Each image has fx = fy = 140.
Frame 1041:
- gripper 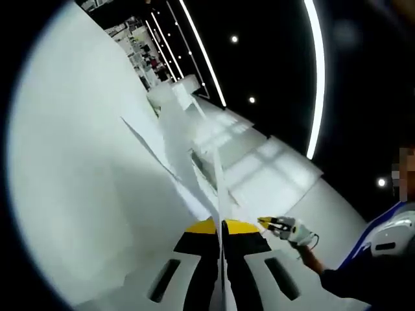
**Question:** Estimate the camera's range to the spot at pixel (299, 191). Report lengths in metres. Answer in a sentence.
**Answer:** It's about 2.3 m away.

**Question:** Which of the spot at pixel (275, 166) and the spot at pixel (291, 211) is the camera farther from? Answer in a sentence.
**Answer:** The spot at pixel (275, 166), it's more distant.

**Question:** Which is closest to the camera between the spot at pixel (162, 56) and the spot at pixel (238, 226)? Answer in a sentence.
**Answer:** It's the spot at pixel (238, 226).

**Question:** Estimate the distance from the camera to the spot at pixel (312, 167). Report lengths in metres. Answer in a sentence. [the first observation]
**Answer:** It's roughly 2.5 m from the lens.

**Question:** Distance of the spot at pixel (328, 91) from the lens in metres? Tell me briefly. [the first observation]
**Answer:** About 1.5 m from the camera.

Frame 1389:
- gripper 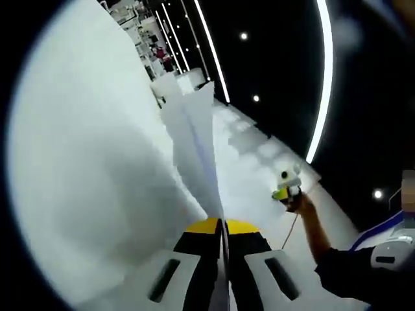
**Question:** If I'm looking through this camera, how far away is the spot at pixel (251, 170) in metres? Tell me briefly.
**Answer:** 2.9 m, roughly.

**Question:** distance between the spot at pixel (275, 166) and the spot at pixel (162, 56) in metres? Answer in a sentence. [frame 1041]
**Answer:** I'd say 6.9 m.

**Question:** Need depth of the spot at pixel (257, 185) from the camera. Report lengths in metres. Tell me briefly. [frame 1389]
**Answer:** 2.7 m or so.

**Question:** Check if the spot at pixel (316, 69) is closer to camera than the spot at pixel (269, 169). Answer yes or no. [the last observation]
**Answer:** Yes

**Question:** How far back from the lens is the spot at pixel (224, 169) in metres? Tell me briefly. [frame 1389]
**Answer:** About 3.1 m from the camera.

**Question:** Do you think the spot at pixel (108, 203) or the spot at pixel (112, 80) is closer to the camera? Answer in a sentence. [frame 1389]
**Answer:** The spot at pixel (108, 203) sits closer.

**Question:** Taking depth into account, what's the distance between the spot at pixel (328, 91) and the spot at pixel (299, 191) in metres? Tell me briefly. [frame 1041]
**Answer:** Around 1.9 m, point to point.

